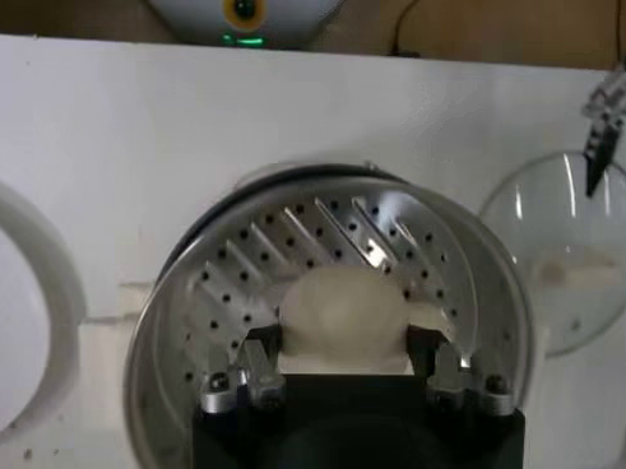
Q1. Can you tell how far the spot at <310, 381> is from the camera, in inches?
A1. 6.3 inches

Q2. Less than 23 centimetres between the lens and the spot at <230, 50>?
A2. no

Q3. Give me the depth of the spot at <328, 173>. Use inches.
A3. 12.3 inches

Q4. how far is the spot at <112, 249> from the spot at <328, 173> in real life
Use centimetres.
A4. 27.2 centimetres

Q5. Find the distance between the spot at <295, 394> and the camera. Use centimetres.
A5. 15.3 centimetres

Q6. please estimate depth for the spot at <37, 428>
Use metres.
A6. 0.482 metres

